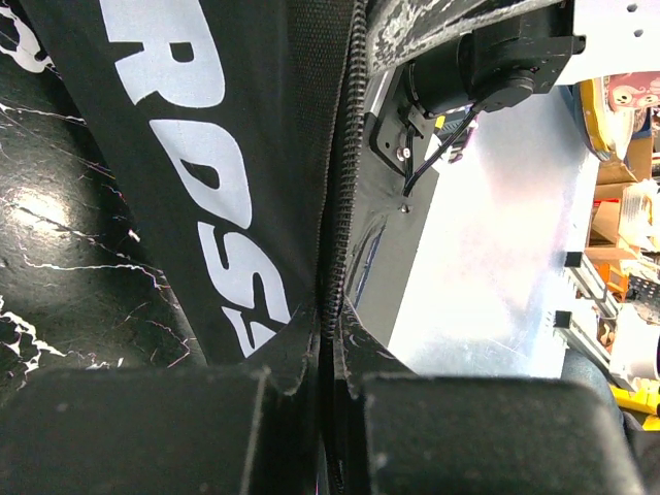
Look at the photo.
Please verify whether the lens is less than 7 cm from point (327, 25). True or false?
false
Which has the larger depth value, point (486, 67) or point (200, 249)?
point (486, 67)
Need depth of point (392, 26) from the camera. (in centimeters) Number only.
9.6
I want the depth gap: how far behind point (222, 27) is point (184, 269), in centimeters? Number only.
8.6
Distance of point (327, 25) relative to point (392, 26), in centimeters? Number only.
1.6
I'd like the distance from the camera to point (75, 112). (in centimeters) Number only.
22.6
